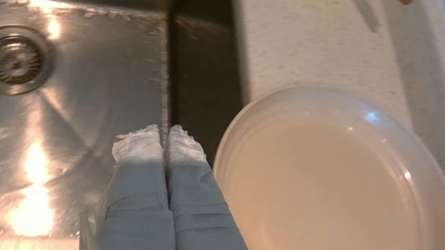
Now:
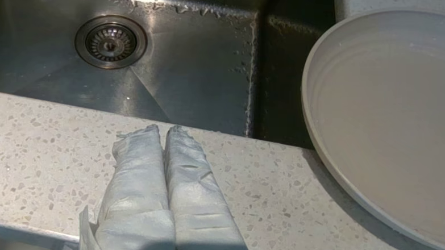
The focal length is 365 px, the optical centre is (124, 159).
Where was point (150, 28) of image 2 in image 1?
[56, 39]
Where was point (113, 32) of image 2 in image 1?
[16, 46]
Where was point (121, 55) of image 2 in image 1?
[29, 73]
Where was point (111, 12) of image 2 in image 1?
[10, 21]
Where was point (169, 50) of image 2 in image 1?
[79, 64]
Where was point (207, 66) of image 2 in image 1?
[120, 80]
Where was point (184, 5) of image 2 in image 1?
[90, 9]
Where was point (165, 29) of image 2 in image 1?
[72, 39]
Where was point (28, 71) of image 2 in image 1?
out of view
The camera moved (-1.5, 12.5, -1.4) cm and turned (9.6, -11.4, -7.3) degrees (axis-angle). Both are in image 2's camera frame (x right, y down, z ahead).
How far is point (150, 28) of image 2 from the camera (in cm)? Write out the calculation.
In image 1: (56, 39)
Lens distortion: small
Without the rotation = (56, 39) rotated by (-9.6, 11.4, 7.3) degrees = (142, 102)
Parallax in y = 102 - 28 = 74 px
Pixels from centre = 102 - 159 = -57 px
Depth = (focal length × move down - pixels from centre × move ahead) / parallax = (365 × 12.5 - (-57) × (-1.4)) / 74 = (4562.5 - 79.8) / 74 = 4482.7 / 74 = 60.6 cm
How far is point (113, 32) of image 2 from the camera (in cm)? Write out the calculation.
In image 1: (16, 46)
Lens distortion: small
Without the rotation = (16, 46) rotated by (-9.6, 11.4, 7.3) degrees = (104, 106)
Parallax in y = 106 - 32 = 74 px
Pixels from centre = 106 - 159 = -53 px
Depth = (focal length × move down - pixels from centre × move ahead) / parallax = (365 × 12.5 - (-53) × (-1.4)) / 74 = (4562.5 - 74.2) / 74 = 4488.3 / 74 = 60.7 cm
